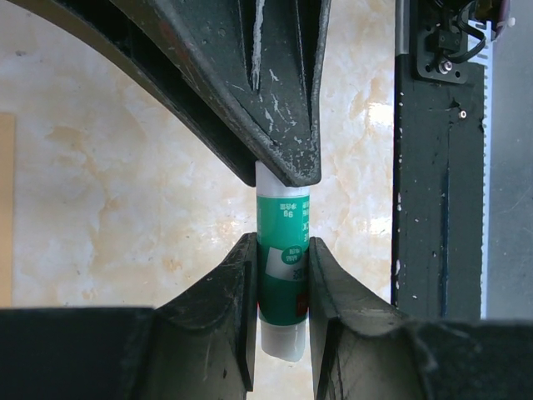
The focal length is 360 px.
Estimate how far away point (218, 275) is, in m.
0.099
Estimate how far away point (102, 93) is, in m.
0.248
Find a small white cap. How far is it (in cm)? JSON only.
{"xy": [282, 337], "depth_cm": 13.1}
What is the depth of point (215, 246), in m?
0.282
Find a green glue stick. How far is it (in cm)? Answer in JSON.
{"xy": [282, 202], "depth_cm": 12.2}
